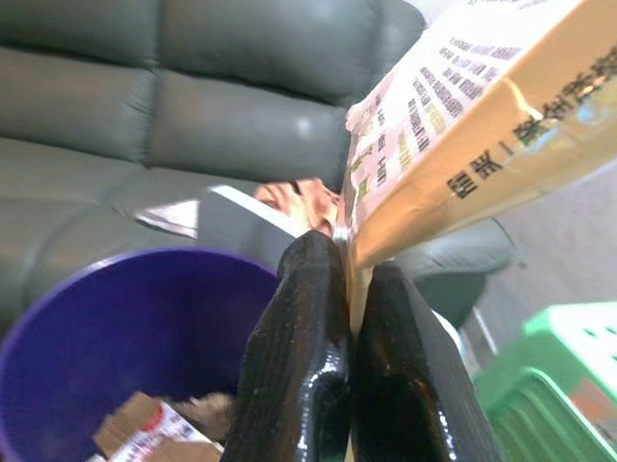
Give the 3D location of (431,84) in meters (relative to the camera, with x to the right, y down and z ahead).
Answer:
(0.028, -0.033, 0.088)

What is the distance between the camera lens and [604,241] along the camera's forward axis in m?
0.83

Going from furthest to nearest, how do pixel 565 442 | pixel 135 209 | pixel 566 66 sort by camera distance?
1. pixel 135 209
2. pixel 565 442
3. pixel 566 66

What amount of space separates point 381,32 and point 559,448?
960 millimetres

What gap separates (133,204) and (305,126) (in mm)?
454

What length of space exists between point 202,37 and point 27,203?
540 mm

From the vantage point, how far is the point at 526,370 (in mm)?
516

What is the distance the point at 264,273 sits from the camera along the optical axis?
1.557 feet

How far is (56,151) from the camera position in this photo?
0.96 metres

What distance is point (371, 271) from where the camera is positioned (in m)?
0.06

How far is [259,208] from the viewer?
50.2cm

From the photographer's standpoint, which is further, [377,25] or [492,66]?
[377,25]

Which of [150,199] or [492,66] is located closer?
[492,66]

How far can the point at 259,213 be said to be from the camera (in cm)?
49.1

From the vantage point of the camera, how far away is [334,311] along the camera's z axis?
0.06 m

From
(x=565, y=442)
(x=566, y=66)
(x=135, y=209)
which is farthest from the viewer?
(x=135, y=209)

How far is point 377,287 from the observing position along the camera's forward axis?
0.07m

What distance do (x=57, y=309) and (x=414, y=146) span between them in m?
0.43

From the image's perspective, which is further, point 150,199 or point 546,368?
point 150,199

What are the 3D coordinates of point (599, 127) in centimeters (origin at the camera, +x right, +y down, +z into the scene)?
(3.7, -1.3, 5.1)

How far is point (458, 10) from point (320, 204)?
0.77 metres

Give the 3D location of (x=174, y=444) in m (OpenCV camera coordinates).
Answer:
(-0.165, 0.263, 0.489)

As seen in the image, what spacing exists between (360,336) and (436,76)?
61 mm
